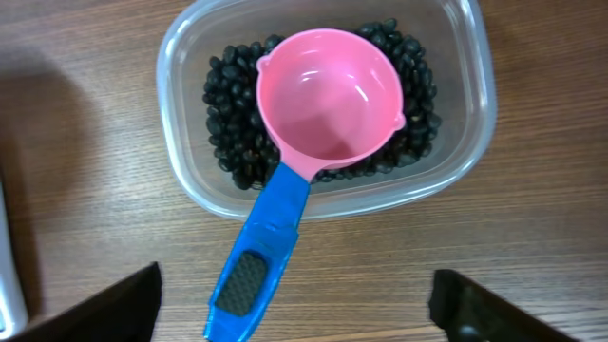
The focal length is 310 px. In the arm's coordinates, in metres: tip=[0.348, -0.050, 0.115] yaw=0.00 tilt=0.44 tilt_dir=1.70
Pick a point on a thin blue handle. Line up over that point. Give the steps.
Thin blue handle: pixel (267, 238)
Going straight down, the gripper lands at: (312, 220)
Error right in the image ~ -0.018 m
Error up in the image ~ 0.005 m, after correcting for the viewing angle (in raw pixels, the point is below the landing spot)
Image right, in the arm's axes = (cos(yaw), sin(yaw)) = (cos(0.00), sin(0.00)) = (1.000, 0.000)
Image up, in the arm's axes = (-sin(yaw), cos(yaw)) = (0.000, 1.000)
Move = error right * image right + error up * image up = -0.018 * (1.000, 0.000) + 0.005 * (0.000, 1.000) = (-0.018, 0.005) m
Goal = tip + move = (0.348, -0.050) + (-0.018, 0.005) = (0.330, -0.045) m
Distance to move = sqrt((-0.018)**2 + 0.005**2) = 0.019 m
Lined up to begin with (within 0.02 m)? 0.019 < 0.02, so yes
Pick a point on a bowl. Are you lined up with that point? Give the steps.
Bowl: pixel (218, 23)
Going straight down, the gripper lands at: (312, 220)
Error right in the image ~ -0.048 m
Error up in the image ~ 0.112 m
Image right, in the arm's axes = (cos(yaw), sin(yaw)) = (cos(0.00), sin(0.00)) = (1.000, 0.000)
Image up, in the arm's axes = (-sin(yaw), cos(yaw)) = (0.000, 1.000)
Move = error right * image right + error up * image up = -0.048 * (1.000, 0.000) + 0.112 * (0.000, 1.000) = (-0.048, 0.112) m
Goal = tip + move = (0.348, -0.050) + (-0.048, 0.112) = (0.300, 0.062) m
Distance to move = sqrt((-0.048)**2 + 0.112**2) = 0.122 m
Lined up (within 0.02 m)? 0.122 >= 0.02, so no
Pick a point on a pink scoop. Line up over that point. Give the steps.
Pink scoop: pixel (330, 98)
Going straight down, the gripper lands at: (312, 220)
Error right in the image ~ 0.011 m
Error up in the image ~ 0.076 m
Image right, in the arm's axes = (cos(yaw), sin(yaw)) = (cos(0.00), sin(0.00)) = (1.000, 0.000)
Image up, in the arm's axes = (-sin(yaw), cos(yaw)) = (0.000, 1.000)
Move = error right * image right + error up * image up = 0.011 * (1.000, 0.000) + 0.076 * (0.000, 1.000) = (0.011, 0.076) m
Goal = tip + move = (0.348, -0.050) + (0.011, 0.076) = (0.359, 0.026) m
Distance to move = sqrt(0.011**2 + 0.076**2) = 0.077 m
Lined up to begin with (within 0.02 m)? 0.077 >= 0.02, so no
